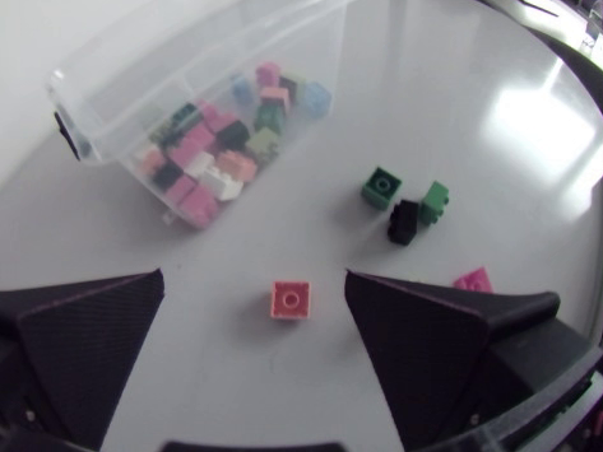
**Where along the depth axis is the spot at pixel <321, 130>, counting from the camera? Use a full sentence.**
Looking through the camera, the spot at pixel <321, 130> is about 34.1 cm away.

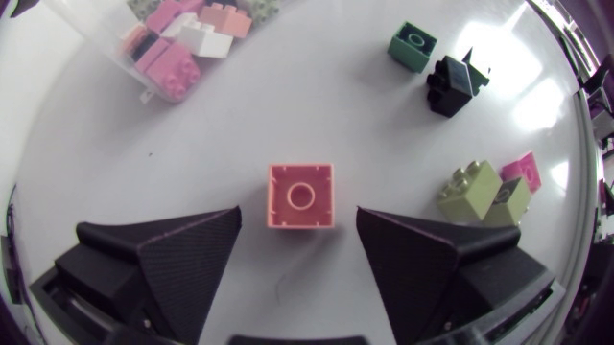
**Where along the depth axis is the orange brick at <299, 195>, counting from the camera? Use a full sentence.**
Looking through the camera, the orange brick at <299, 195> is about 10.5 cm away.

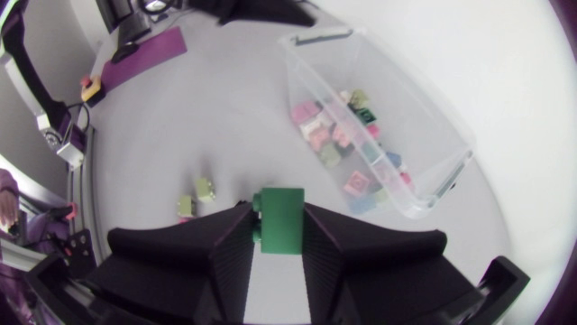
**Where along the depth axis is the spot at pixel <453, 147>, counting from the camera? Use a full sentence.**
Looking through the camera, the spot at pixel <453, 147> is about 22.8 cm away.

